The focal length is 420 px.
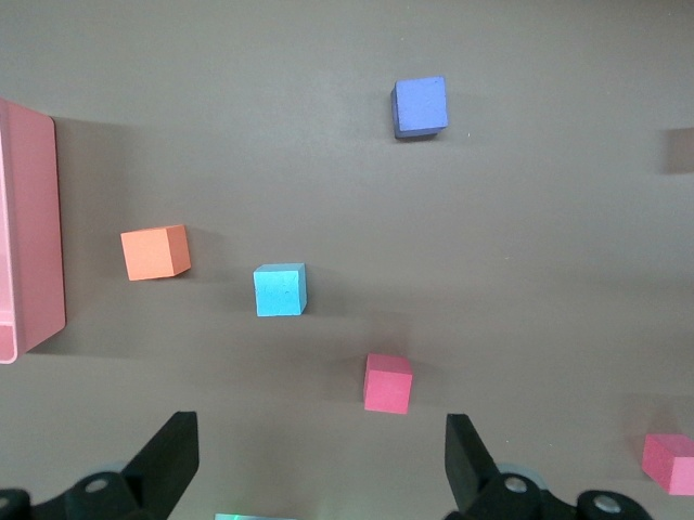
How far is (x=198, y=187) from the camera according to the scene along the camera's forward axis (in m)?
0.580

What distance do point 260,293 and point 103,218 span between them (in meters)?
0.259

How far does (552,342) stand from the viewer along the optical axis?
616 millimetres

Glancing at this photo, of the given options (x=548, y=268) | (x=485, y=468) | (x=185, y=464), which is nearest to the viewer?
(x=485, y=468)

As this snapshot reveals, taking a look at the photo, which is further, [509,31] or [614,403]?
[614,403]

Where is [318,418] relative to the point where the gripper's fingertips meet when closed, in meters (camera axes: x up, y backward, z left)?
(-0.172, -0.475, 0.039)

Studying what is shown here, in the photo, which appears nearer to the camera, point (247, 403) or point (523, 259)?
point (523, 259)

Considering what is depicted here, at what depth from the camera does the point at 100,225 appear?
589mm

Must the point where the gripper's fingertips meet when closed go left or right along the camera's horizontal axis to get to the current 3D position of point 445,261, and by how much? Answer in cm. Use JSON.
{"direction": "right", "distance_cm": 14.4}

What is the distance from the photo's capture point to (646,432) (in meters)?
0.641

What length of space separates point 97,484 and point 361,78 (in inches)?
21.55

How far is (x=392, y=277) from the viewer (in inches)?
23.63

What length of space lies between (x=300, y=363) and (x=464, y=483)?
516 millimetres

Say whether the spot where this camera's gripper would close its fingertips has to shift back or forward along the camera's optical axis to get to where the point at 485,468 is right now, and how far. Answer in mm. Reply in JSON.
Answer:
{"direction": "back", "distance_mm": 49}

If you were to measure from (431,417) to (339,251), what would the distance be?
289 mm

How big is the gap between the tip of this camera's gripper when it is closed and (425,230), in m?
0.453

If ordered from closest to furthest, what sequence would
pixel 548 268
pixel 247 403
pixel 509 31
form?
pixel 509 31
pixel 548 268
pixel 247 403

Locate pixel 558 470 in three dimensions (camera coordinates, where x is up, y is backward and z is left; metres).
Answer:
(-0.323, -0.653, -0.327)

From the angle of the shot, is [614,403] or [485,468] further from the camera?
[614,403]

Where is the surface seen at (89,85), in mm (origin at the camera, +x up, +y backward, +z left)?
(240, -556, 348)

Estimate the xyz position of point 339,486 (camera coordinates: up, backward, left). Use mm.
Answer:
(-351, -659, 16)

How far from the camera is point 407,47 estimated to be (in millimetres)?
546

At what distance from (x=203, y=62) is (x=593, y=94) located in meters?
0.520

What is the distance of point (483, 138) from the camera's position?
1.855ft

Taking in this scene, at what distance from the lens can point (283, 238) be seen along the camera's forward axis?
59.1cm

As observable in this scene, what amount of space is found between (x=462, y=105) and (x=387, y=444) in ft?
1.662

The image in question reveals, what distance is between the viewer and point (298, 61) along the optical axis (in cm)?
55.0
